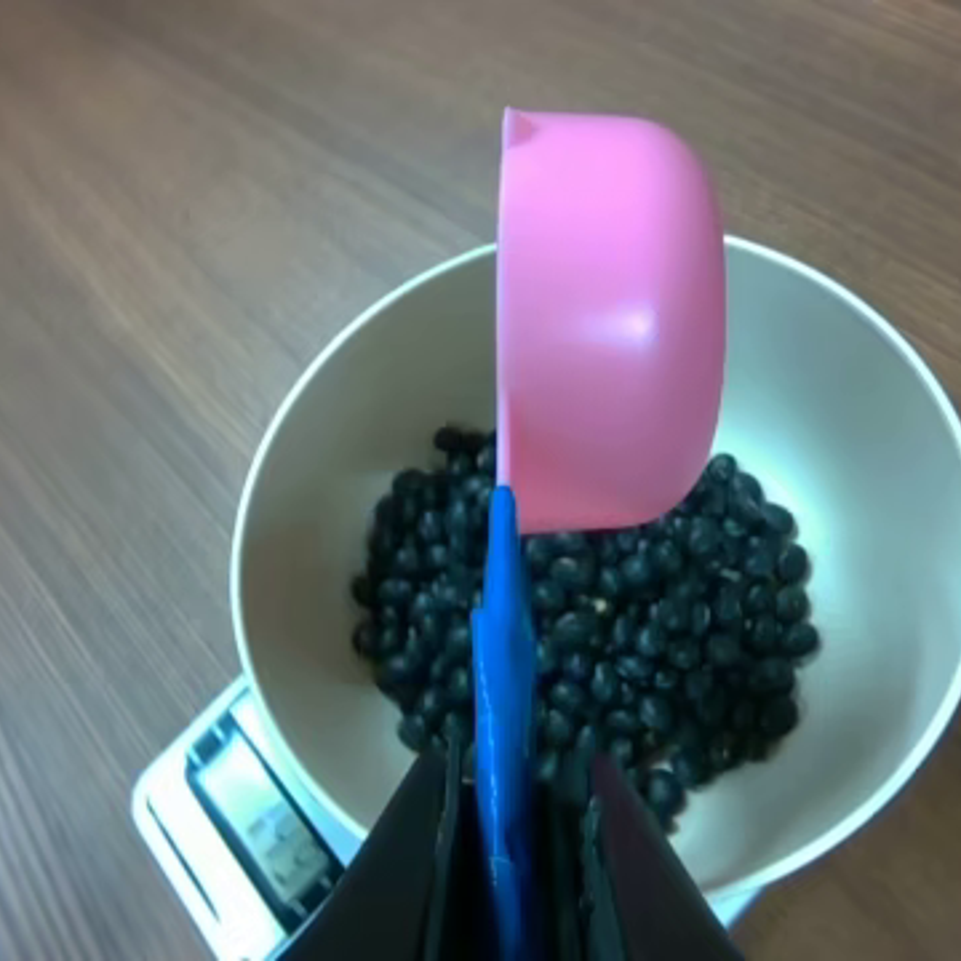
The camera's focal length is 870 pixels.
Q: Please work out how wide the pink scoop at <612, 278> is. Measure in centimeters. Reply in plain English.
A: Width-wise, the pink scoop at <612, 278> comes in at 3.6 cm.
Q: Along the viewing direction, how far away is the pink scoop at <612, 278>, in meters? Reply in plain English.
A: Looking through the camera, the pink scoop at <612, 278> is about 0.130 m away.
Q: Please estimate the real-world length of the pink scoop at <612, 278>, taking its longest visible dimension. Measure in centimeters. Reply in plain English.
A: Based on the photo, the length of the pink scoop at <612, 278> is estimated at 6.9 cm.
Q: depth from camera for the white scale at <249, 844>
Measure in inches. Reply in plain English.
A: The distance from the camera to the white scale at <249, 844> is 10.1 in.
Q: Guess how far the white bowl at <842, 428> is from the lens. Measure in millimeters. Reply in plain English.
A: The range from the camera to the white bowl at <842, 428> is 223 mm.
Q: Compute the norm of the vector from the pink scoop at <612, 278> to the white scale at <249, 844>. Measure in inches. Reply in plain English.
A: The straight-line distance between the pink scoop at <612, 278> and the white scale at <249, 844> is 8.3 in.
